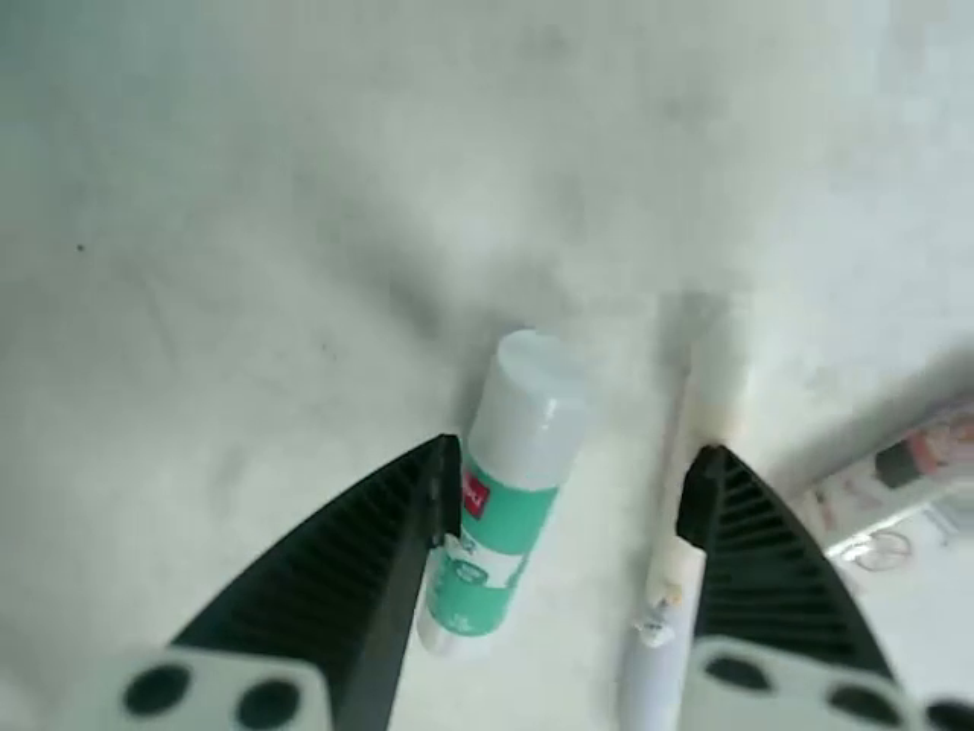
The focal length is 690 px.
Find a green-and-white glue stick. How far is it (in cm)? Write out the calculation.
Location: (522, 445)
Edge pixels: (464, 485), (547, 513)
Apparent span = sqrt((547 - 464)**2 + (513 - 485)**2) = 88 px
True span ~ 1.8 cm
Distance from the camera = focal length * true span / apparent span = 690 * 1.8 / 88 = 14.1 cm
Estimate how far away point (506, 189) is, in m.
0.124
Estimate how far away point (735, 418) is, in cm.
14.6
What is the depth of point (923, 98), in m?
0.109
